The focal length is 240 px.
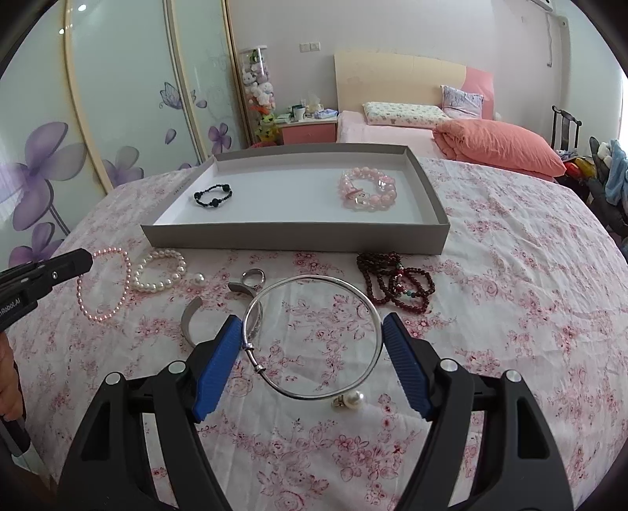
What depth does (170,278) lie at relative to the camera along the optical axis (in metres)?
0.211

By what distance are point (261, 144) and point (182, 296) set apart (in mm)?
2043

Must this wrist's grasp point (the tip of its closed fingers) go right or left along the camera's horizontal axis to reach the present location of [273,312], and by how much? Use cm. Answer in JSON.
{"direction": "left", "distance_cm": 3.1}

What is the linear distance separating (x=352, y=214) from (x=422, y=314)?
0.134 metres

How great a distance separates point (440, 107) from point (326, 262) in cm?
223.2

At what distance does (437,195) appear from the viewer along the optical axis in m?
0.213

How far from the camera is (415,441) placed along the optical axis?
0.326ft

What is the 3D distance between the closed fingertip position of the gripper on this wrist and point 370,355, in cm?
4.9

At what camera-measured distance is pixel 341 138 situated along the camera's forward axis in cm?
139.0

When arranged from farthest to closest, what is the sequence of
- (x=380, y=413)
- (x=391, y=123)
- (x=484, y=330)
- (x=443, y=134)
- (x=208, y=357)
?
(x=391, y=123), (x=443, y=134), (x=484, y=330), (x=380, y=413), (x=208, y=357)

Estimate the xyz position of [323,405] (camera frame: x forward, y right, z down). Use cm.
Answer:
(12.5, 0.6, 9.0)

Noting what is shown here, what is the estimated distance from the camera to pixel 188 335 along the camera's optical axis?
0.543ft

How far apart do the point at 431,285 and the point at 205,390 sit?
6.78 inches

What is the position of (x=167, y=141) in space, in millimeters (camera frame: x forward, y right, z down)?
(1095, -845, -655)

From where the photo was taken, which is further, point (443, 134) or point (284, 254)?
point (443, 134)

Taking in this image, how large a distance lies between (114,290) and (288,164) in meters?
0.310

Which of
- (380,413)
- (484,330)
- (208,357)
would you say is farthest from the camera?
(484,330)

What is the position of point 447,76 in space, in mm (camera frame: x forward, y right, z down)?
(1427, 1160, -1554)

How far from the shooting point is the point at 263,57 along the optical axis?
1.525 meters

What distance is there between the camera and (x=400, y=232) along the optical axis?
7.42 inches

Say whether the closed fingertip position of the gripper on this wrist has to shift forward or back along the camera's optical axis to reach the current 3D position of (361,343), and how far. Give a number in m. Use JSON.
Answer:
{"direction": "forward", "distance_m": 0.024}

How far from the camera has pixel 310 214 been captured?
10.36 inches

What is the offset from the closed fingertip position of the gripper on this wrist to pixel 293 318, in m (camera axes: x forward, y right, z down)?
(0.044, -0.016, 0.010)

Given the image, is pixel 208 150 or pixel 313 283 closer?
pixel 313 283

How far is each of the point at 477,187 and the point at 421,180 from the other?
0.113 metres

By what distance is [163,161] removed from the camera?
1102 mm
